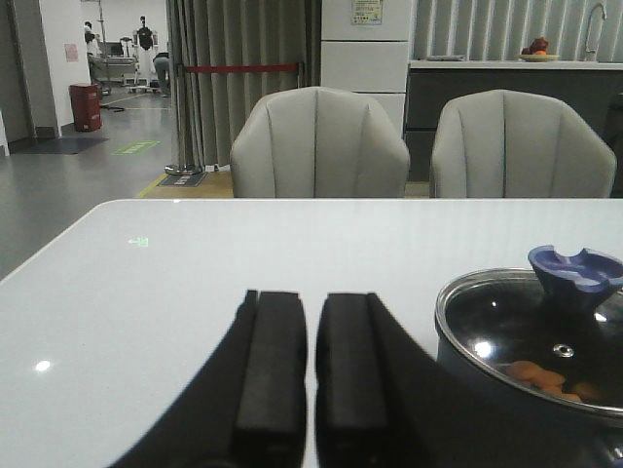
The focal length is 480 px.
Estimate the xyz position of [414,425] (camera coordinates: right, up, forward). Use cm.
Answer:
(1.4, -3.0, 6.8)

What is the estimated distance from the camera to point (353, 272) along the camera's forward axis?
610 mm

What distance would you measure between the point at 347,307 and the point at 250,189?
1172mm

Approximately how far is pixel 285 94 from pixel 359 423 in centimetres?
133.1

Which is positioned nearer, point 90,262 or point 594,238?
point 90,262

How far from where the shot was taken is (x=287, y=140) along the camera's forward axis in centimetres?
132.3

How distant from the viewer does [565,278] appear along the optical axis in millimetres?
298

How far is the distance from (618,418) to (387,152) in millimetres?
1053

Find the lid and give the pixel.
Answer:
(539, 336)

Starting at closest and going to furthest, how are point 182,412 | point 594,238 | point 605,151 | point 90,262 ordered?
point 182,412 → point 90,262 → point 594,238 → point 605,151

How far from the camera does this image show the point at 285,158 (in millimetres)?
1324

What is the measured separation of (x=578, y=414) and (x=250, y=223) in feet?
1.904

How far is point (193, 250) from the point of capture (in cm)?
66.9

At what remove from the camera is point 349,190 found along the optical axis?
52.67 inches

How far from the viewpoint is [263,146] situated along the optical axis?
4.210ft

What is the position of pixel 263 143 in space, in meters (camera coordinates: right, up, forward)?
(-0.132, 0.184, 1.284)

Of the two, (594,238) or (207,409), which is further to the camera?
(594,238)

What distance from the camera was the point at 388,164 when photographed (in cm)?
126.5
